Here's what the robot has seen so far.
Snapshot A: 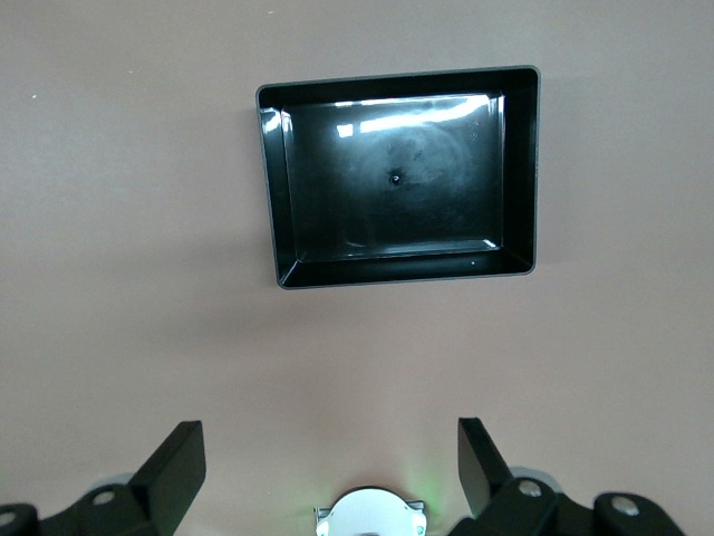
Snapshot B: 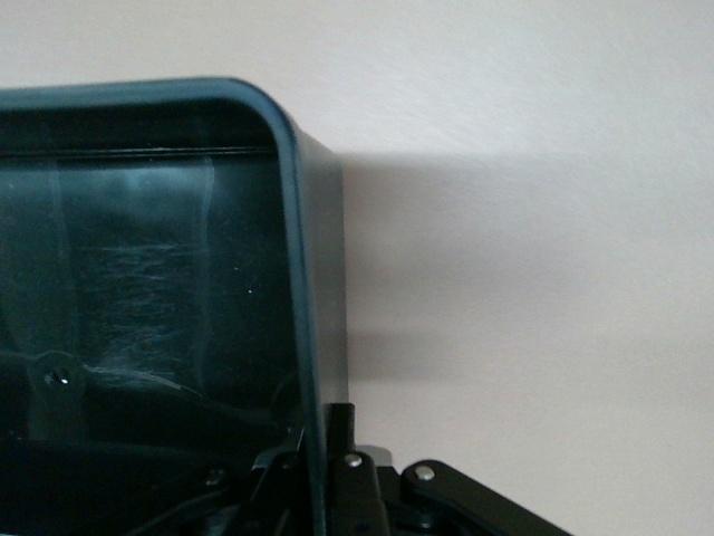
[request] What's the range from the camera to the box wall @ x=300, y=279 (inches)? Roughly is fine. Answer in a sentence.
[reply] That's 4 inches.
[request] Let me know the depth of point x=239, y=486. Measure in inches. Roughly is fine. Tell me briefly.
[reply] Roughly 4 inches from the viewpoint.
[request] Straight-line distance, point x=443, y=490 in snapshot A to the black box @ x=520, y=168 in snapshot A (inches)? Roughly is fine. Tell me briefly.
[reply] About 21 inches.
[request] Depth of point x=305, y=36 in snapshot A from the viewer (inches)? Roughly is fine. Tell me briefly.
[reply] 22 inches.
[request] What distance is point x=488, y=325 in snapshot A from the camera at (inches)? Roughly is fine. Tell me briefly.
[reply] Approximately 26 inches.
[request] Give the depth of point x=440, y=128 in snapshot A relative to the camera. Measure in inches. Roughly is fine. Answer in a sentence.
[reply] I'd estimate 23 inches.
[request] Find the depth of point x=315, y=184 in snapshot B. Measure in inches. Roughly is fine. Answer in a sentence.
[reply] The camera is 4 inches from point x=315, y=184 in snapshot B.
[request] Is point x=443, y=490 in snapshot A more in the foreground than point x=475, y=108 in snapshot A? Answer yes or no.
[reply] no
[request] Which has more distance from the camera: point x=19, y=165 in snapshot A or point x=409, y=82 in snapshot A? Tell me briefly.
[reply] Farther: point x=19, y=165 in snapshot A
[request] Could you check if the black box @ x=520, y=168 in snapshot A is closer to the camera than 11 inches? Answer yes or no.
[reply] no
